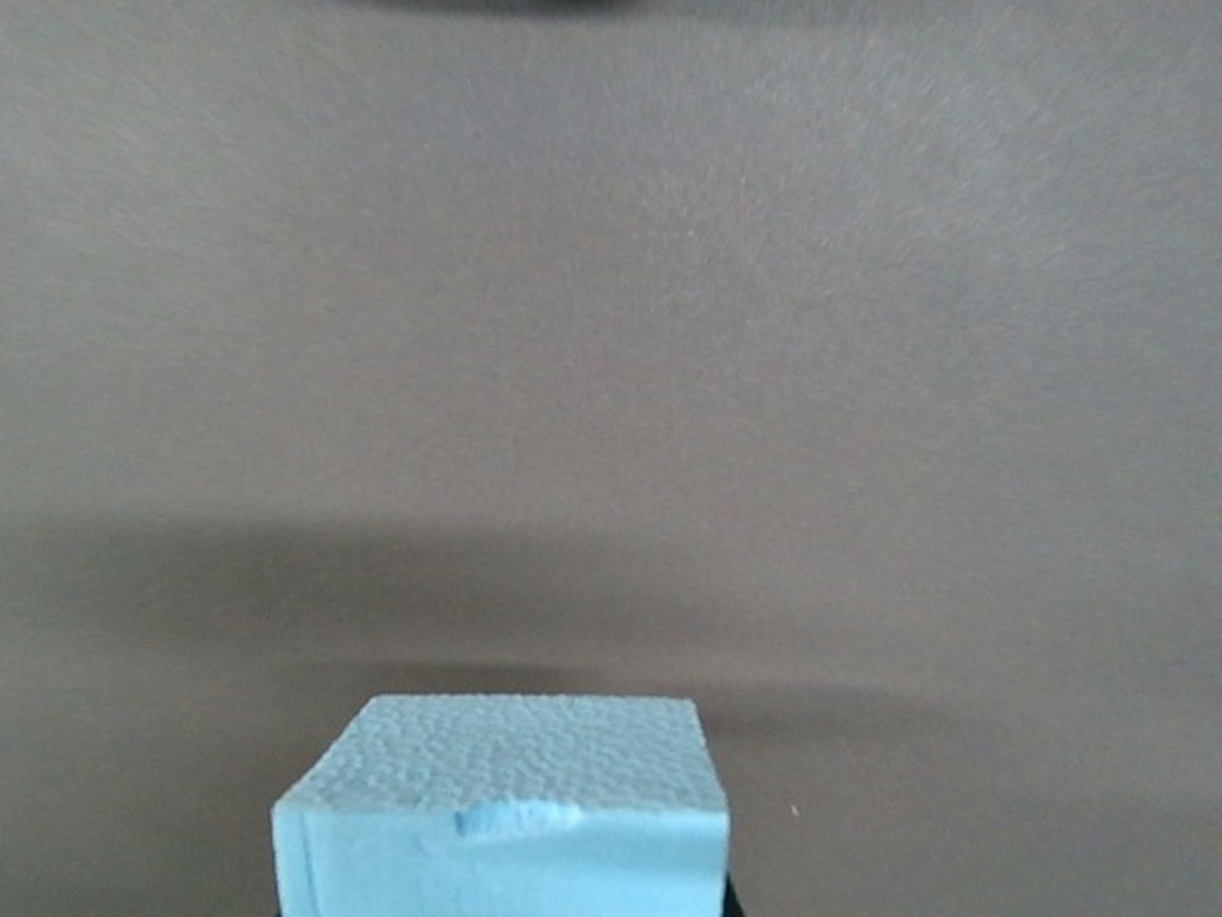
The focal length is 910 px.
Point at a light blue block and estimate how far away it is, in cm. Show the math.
Position in the image: (501, 864)
Endpoints: (283, 912), (720, 912)
Apparent size = 720 - 283 = 437 px
Physical size ≈ 5.5 cm
Distance = focal length × physical size / apparent size = 910 × 5.5 / 437 = 11.5 cm
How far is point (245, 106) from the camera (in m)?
0.214
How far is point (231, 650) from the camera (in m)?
0.243
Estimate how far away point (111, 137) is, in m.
0.217
